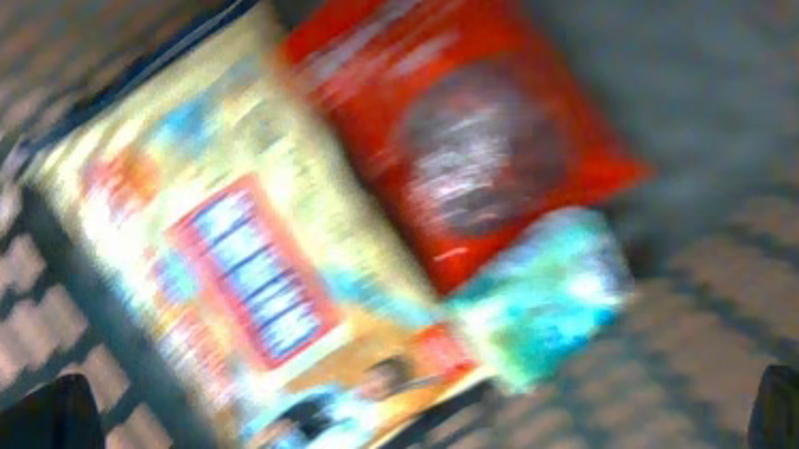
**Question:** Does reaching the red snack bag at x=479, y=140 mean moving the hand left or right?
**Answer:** right

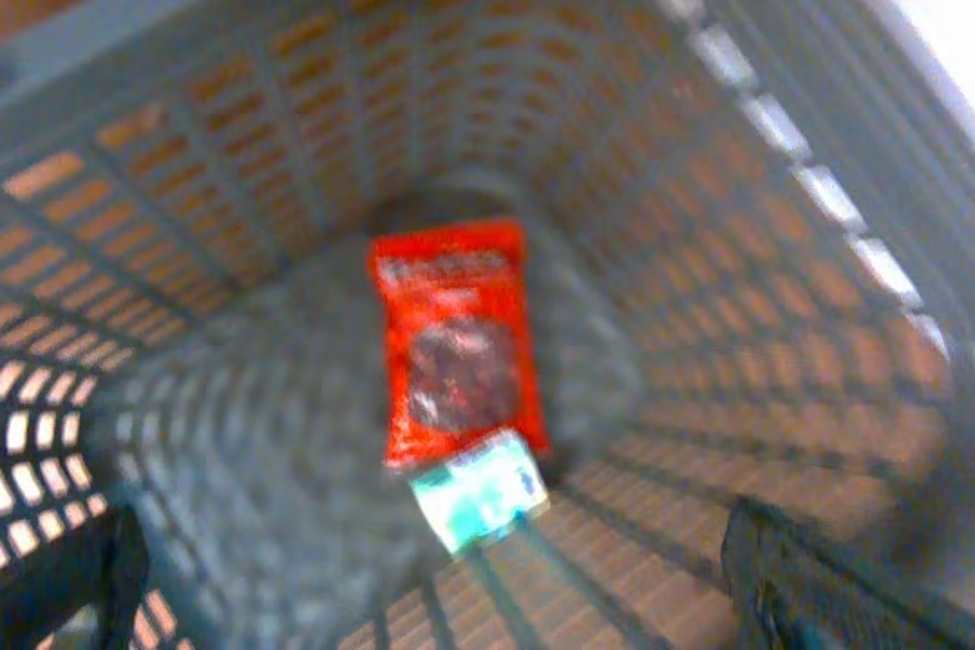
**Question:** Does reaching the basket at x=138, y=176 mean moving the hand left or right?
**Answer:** left

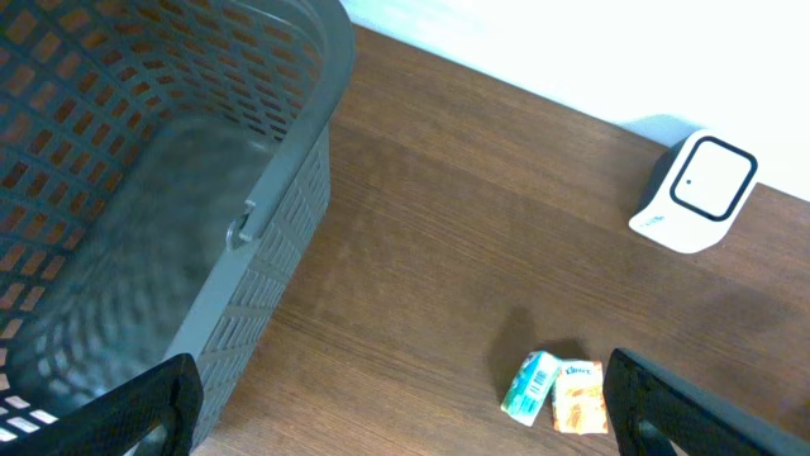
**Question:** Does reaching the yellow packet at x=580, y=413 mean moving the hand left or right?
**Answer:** right

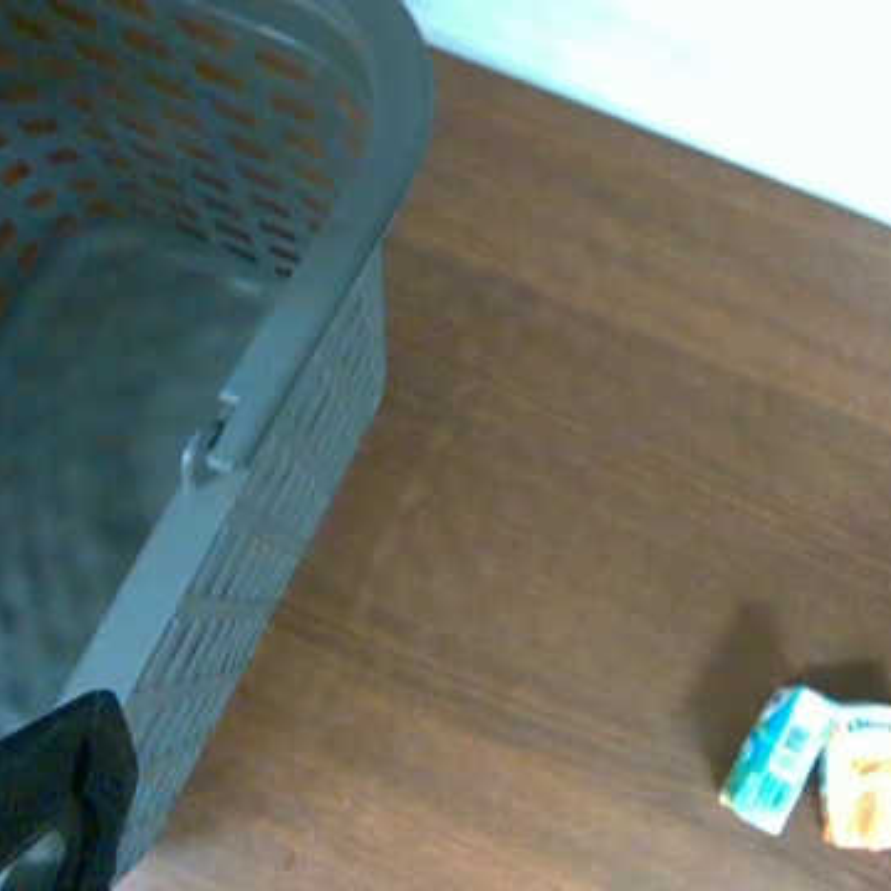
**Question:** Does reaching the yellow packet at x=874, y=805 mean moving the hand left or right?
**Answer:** right

